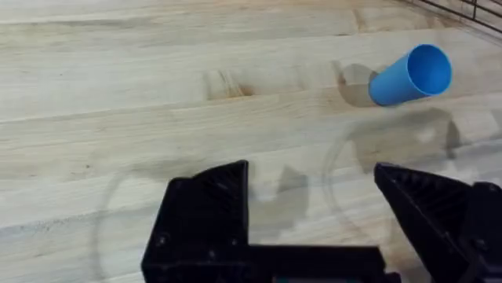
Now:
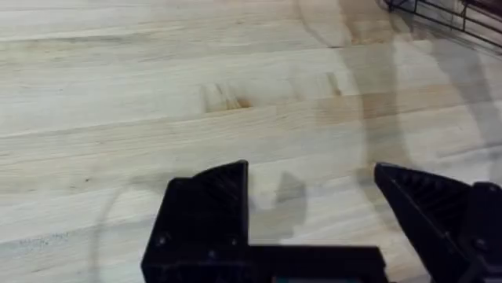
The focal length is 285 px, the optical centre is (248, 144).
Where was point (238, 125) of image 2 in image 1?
[241, 113]
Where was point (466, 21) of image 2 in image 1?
[477, 9]
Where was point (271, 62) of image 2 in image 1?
[275, 49]
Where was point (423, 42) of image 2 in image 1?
[432, 31]
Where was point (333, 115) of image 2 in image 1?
[338, 105]
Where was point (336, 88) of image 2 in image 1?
[341, 77]
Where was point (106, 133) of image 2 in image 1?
[107, 119]
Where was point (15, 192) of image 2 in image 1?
[15, 177]
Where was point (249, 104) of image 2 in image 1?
[252, 92]
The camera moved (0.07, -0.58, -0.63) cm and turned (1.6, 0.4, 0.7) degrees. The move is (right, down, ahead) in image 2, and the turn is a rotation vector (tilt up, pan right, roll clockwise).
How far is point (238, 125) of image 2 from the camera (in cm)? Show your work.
In image 1: (241, 113)
Lens distortion: small
Without the rotation = (241, 113) rotated by (-1.6, -0.4, -0.7) degrees = (239, 121)
Disparity in y = 121 - 125 = -4 px, too small to triangulate
Depth by eye ≈ 45.8 cm
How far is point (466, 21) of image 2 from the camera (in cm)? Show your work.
In image 1: (477, 9)
Lens distortion: small
Without the rotation = (477, 9) rotated by (-1.6, -0.4, -0.7) degrees = (469, 17)
Disparity in y = 17 - 21 = -4 px, too small to triangulate
Depth by eye ≈ 58.8 cm
